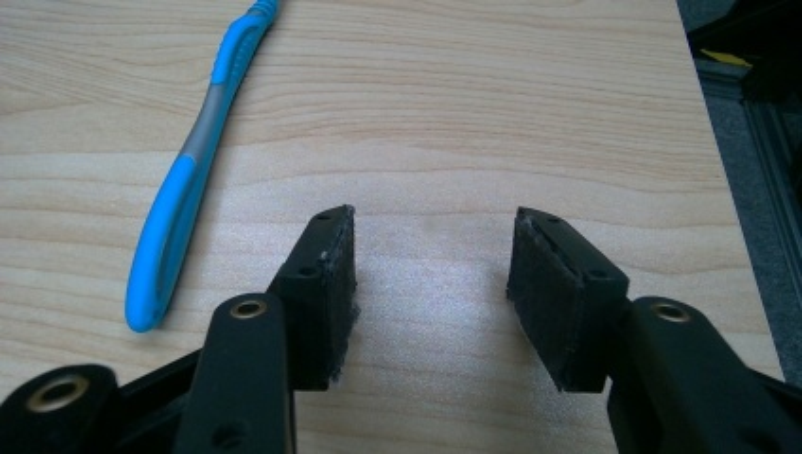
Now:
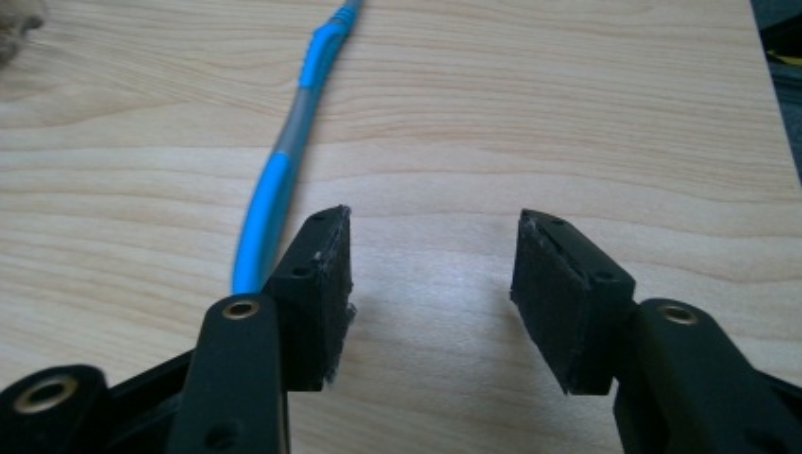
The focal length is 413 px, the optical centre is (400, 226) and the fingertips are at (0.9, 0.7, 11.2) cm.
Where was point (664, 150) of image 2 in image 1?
[597, 142]
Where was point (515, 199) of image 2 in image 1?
[448, 197]
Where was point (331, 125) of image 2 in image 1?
[251, 125]
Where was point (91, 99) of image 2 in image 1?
out of view
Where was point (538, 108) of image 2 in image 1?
[470, 102]
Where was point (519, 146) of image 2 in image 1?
[451, 142]
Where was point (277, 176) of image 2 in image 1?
[181, 182]
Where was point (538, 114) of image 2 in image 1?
[470, 108]
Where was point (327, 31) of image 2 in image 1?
[244, 23]
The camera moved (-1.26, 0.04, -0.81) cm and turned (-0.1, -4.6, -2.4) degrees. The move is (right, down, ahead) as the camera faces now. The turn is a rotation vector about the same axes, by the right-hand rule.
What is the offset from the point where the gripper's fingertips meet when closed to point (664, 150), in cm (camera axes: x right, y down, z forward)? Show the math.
Match in image 1: (597, 142)
Lens distortion: small, but the shift is too small to rely on once the turn is undone
Estimated depth ≈ 13.9 cm
Right of the camera = (x - centre x) * depth / focal length = (664 - 400) * 13.9 / 413 = 8.9 cm
Down from the camera = (y - centre y) * depth / focal length = (150 - 226) * 13.9 / 413 = -2.6 cm
From the fingertips = (right, down, depth) - fingertips = (8.9, -2.6, 13.9) - (0.9, 0.7, 11.2) = (8.0, -3.3, 2.7) cm
Between the fingers? no
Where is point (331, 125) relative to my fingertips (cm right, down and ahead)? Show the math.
Match in image 1: (251, 125)
Lens distortion: small
Without the rotation = (251, 125) rotated by (0.1, 4.6, 2.4) degrees = (292, 121)
Disparity in x = 292 - 331 = -39 px
Pixels from centre = 292 - 400 = -108 px
Depth = (focal length * move right - pixels from centre * move ahead) / disparity = (413 * (-1.26) - (-108) * (-0.81)) / (-39) = (-520.38 - 87.48) / (-39) = -607.86 / (-39) = 15.6 cm
Right of the camera = (x - centre x) * depth / focal length = (331 - 400) * 15.6 / 413 = -2.6 cm
Down from the camera = (y - centre y) * depth / focal length = (125 - 226) * 15.6 / 413 = -3.8 cm
From the fingertips = (right, down, depth) - fingertips = (-2.6, -3.8, 15.6) - (0.9, 0.7, 11.2) = (-3.5, -4.5, 4.4) cm
Between the fingers? no
